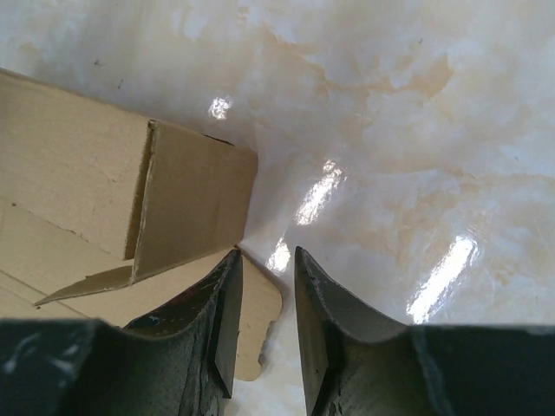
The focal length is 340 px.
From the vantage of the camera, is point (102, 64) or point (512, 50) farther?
point (102, 64)

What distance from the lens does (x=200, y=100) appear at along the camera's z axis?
197mm

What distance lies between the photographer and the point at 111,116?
0.357ft

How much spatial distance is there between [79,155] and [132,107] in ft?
0.355

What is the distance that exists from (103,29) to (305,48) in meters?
0.134

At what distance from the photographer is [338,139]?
176 millimetres

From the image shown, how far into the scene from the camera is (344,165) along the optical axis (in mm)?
176

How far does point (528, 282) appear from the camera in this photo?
6.12 inches

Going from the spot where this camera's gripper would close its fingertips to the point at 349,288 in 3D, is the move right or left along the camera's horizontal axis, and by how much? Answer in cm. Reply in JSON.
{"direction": "right", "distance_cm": 4.2}

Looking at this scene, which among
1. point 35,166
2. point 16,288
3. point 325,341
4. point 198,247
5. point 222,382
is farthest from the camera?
point 16,288

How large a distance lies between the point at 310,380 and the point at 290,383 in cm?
11.7

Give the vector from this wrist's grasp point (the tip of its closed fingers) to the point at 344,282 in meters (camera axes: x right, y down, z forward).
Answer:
(0.039, 0.018, 0.031)

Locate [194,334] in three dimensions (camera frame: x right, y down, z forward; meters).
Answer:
(-0.016, 0.024, 0.065)

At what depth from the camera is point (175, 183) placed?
122mm

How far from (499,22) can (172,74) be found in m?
0.171

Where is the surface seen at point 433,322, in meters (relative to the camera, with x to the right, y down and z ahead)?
(0.078, 0.056, 0.168)

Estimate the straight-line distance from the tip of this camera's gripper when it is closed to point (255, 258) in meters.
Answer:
0.046

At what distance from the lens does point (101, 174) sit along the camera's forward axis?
0.375ft

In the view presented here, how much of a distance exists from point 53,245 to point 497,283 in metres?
0.271

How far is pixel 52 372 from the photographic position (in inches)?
1.18

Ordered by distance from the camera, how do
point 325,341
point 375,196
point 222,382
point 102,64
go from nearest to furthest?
1. point 325,341
2. point 222,382
3. point 375,196
4. point 102,64

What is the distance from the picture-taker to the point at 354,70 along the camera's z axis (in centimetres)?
17.2

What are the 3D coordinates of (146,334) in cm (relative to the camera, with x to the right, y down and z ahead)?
(-2.5, 2.3, 6.4)

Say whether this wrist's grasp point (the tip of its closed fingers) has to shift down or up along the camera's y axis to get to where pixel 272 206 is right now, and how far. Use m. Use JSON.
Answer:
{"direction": "up", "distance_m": 0.022}

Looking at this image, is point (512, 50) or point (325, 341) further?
point (512, 50)

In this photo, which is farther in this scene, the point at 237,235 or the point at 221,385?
the point at 237,235

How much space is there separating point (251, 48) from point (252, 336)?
16.1 centimetres
